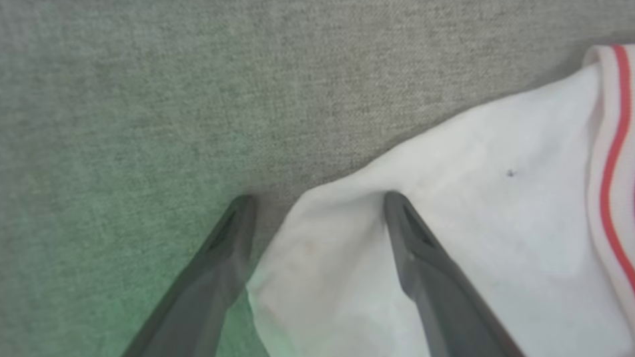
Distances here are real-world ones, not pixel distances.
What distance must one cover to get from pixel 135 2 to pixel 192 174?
4.3 centimetres

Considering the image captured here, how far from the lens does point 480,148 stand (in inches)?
3.45

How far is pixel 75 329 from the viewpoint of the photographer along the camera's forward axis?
0.090 metres

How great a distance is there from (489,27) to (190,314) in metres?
0.097

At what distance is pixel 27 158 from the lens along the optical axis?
0.257 feet

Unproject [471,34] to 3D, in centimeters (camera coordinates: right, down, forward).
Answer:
(4.0, -3.7, 8.1)

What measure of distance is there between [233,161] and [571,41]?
9.7cm

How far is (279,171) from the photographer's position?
85 mm

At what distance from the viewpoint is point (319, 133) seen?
83 millimetres

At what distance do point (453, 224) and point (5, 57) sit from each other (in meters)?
0.122

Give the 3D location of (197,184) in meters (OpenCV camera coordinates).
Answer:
(-0.030, 0.001, 0.083)

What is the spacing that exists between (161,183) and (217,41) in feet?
0.124

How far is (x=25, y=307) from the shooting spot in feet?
0.286

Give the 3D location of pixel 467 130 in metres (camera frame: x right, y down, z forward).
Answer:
(0.040, -0.013, 0.084)

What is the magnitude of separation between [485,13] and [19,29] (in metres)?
0.114

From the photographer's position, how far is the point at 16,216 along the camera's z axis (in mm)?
81

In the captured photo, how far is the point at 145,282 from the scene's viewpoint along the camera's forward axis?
8.8cm

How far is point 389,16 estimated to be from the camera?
3.08 inches
